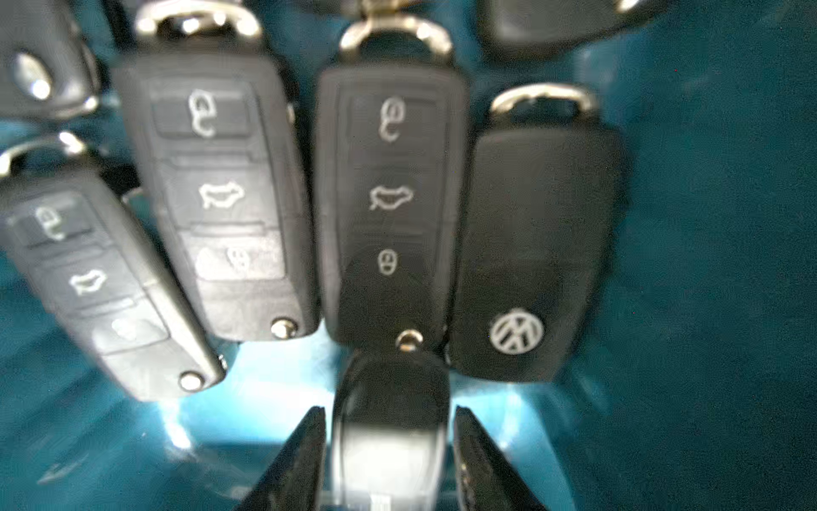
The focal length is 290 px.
(1) The buttoned fob and the car key, which one is more close to the robot fingers?
[a] the buttoned fob
[b] the car key
Solution: b
